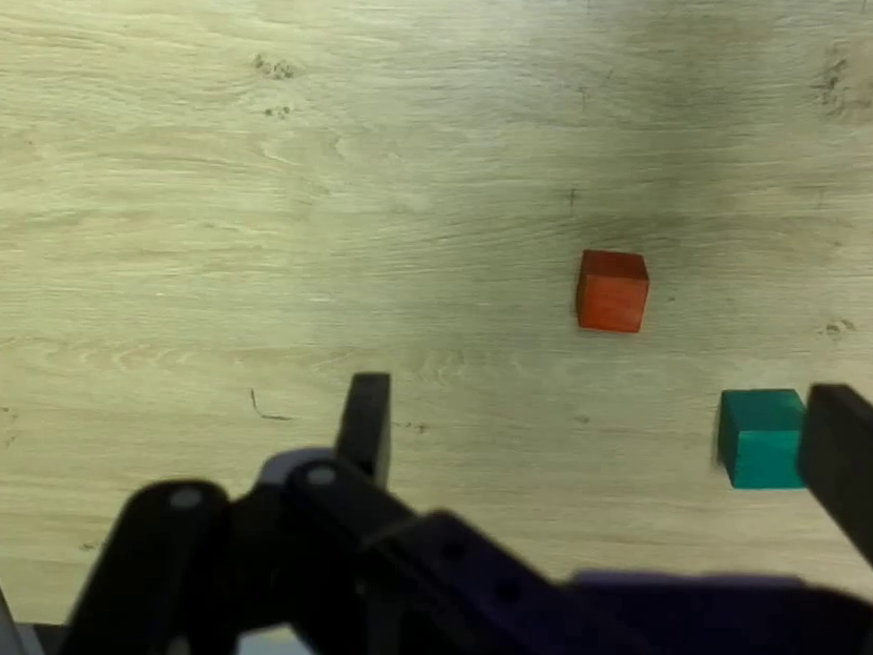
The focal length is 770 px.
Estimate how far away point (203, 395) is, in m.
0.596
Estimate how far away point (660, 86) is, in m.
0.456
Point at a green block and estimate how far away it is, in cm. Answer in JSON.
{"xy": [760, 413], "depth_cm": 53.1}
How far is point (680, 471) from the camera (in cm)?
58.9
